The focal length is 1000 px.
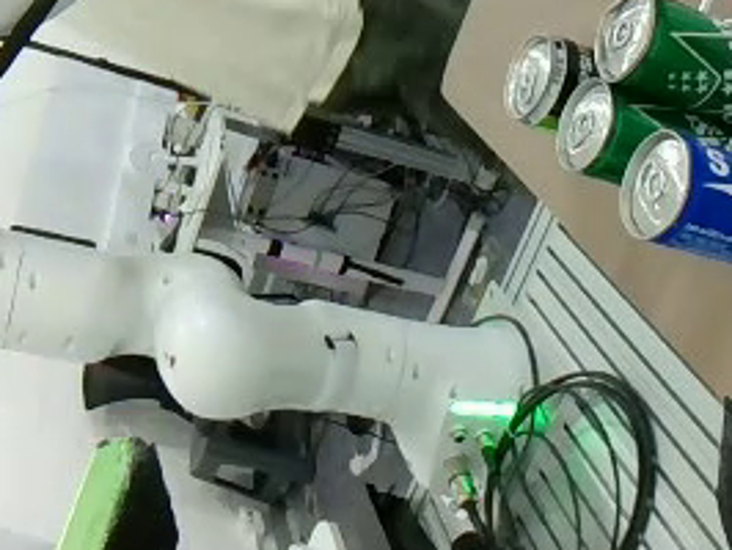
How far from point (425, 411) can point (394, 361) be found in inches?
2.59

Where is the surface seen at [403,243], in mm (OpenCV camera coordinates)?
(129, -110, 3522)

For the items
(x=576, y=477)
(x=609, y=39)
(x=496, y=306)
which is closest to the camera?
(x=609, y=39)

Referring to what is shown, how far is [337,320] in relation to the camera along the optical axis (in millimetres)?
987

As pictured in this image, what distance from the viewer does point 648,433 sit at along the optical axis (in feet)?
2.81

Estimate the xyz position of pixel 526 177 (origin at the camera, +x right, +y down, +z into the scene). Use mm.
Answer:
(139, -84, 859)

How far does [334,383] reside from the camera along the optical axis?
3.183 feet

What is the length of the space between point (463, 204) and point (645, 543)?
2.30m

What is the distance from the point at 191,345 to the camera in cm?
91.3

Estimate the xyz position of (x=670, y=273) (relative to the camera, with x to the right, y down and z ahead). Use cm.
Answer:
(20.1, 0.1, 64.5)

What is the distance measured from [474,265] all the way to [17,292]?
7.099 ft

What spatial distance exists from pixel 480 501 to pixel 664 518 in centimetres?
25.0

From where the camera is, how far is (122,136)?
312.6cm

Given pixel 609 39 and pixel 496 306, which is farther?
pixel 496 306

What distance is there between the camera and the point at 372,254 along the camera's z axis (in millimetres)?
3660

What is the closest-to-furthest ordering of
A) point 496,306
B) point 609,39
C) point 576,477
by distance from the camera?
point 609,39 < point 576,477 < point 496,306

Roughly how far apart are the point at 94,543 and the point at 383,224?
3537 mm

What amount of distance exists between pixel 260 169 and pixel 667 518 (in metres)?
2.68

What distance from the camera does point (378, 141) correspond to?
2866 mm

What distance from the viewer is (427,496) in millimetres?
1138

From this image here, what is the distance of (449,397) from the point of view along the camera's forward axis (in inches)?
40.07

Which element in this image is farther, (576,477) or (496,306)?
(496,306)
